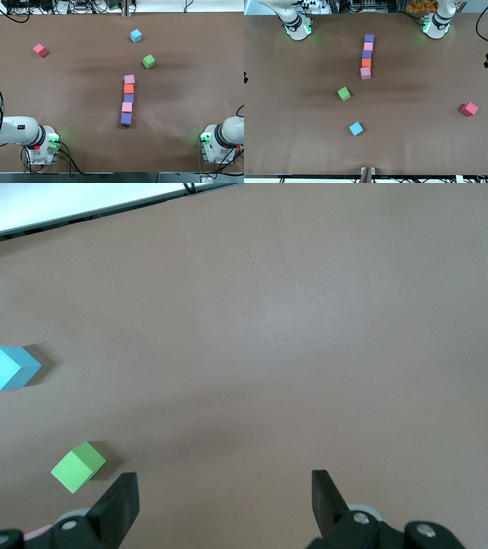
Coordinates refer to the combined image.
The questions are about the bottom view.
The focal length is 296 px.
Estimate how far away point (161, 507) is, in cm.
62.5
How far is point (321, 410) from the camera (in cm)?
61.1
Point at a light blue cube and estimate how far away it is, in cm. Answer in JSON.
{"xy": [16, 366], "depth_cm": 55.3}
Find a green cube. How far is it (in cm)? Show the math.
Location: (77, 467)
Endpoints: (66, 454), (90, 478)
Apparent size = √((90 − 66)² + (478 − 454)²) = 34 px
True size ≈ 6.5 cm
Depth = focal length × true size ÷ apparent size = 296 × 6.5 ÷ 34 = 56.6 cm
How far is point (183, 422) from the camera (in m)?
0.616
